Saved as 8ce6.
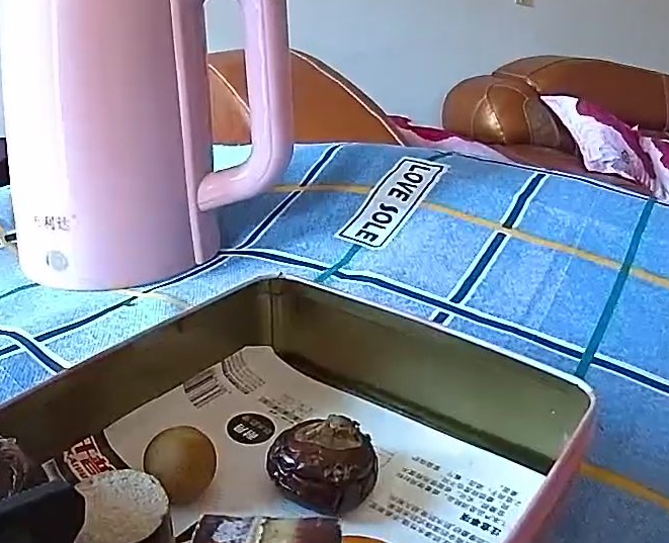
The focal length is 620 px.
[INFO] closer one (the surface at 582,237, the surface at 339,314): The surface at 339,314
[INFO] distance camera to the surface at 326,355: 27.1 cm
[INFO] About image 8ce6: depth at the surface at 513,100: 229.2 cm
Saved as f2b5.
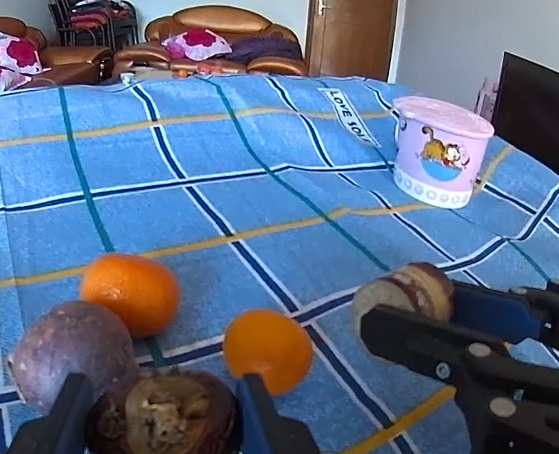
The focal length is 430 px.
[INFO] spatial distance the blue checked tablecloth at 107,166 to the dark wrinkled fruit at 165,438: 26.8 cm
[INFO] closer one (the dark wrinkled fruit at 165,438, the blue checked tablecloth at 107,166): The dark wrinkled fruit
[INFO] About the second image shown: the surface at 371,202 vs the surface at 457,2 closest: The surface at 371,202
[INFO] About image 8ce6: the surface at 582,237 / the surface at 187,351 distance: 24.7 cm
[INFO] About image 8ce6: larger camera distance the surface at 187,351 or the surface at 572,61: The surface at 572,61
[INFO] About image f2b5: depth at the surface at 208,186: 32.5 cm
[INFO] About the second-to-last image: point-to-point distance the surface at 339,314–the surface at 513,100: 226.0 cm
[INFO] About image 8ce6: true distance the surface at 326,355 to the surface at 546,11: 277.9 cm
